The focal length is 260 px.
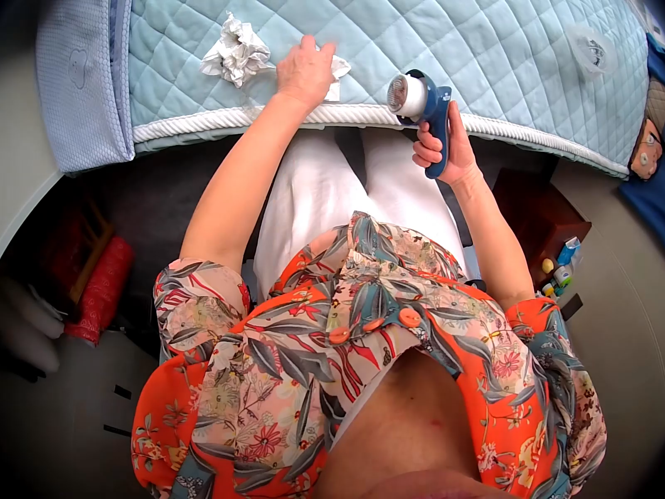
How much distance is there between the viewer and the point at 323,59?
26.0cm

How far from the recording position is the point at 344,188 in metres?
0.415

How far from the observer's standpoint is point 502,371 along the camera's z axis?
128 mm

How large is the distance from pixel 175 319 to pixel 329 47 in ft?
1.202

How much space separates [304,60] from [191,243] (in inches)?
10.02

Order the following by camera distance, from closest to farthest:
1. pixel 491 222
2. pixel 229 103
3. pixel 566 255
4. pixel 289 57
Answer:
1. pixel 289 57
2. pixel 491 222
3. pixel 229 103
4. pixel 566 255

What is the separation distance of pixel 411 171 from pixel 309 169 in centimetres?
20.7

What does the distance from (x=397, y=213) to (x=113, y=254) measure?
1.513 m

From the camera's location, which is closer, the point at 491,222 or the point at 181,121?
the point at 491,222

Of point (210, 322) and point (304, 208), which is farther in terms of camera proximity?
point (304, 208)

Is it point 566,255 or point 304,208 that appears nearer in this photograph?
point 304,208

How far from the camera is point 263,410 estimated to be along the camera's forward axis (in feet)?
0.394

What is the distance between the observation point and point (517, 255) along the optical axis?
286mm

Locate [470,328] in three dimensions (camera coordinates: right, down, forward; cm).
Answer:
(8.3, 4.8, 13.3)

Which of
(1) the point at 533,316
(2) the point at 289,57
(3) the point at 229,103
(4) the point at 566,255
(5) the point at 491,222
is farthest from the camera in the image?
(4) the point at 566,255

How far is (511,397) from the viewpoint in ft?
0.383

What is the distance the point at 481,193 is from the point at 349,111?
251 millimetres

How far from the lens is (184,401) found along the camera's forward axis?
0.128 meters

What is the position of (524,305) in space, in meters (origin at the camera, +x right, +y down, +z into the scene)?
(0.209, 0.063, 0.218)

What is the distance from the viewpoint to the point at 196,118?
0.357 meters

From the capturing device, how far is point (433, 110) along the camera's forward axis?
0.898 feet

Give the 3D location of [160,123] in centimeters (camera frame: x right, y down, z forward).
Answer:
(-31.3, -22.6, 34.6)

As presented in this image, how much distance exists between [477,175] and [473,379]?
30.4 centimetres
